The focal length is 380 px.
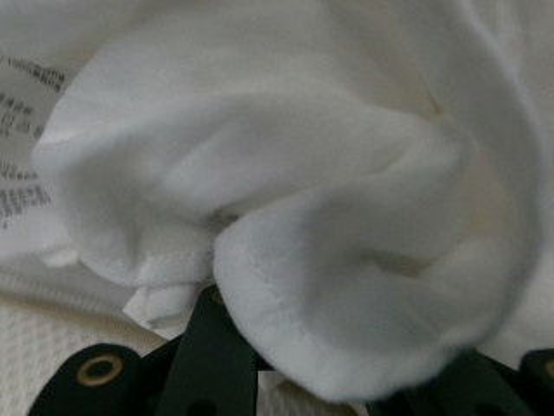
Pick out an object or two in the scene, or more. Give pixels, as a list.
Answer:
- white garment [340,200]

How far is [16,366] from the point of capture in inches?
4.40

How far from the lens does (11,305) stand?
98mm

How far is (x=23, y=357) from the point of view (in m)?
0.113

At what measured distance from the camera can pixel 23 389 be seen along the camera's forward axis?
108 millimetres

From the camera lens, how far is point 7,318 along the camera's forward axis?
10.2cm
